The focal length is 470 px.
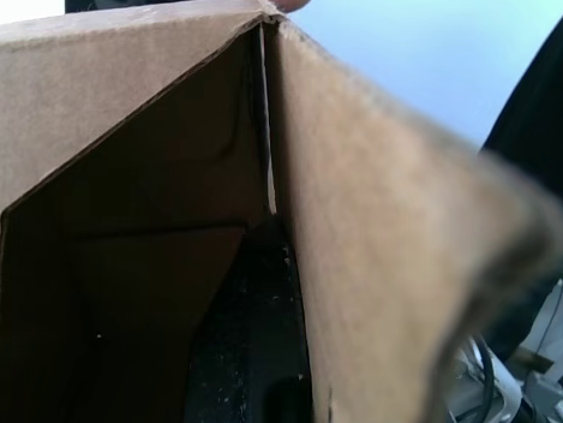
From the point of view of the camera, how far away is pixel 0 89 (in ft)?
0.160

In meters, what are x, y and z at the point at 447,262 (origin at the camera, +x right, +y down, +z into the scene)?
(0.014, 0.004, 0.042)

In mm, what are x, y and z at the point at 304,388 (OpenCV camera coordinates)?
(3, 22, 61)

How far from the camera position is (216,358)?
2.43 inches

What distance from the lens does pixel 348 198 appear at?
57 mm

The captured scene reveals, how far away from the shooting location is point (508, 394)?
0.298 metres

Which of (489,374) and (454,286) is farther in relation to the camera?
(489,374)

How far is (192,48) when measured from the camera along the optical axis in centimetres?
5.4

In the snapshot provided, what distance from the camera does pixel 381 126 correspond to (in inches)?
1.92

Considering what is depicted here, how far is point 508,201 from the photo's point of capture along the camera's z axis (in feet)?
0.136

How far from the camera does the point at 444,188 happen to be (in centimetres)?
4.3

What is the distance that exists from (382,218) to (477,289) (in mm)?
12

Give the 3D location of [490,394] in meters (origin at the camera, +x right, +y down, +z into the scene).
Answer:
(0.123, 0.108, 0.293)

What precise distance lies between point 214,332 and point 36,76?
0.039 m

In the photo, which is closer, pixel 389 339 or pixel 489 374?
pixel 389 339

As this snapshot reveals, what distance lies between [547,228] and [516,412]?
0.305m

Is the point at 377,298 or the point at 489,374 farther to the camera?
the point at 489,374

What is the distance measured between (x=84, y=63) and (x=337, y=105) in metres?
0.030

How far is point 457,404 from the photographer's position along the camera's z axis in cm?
29.4
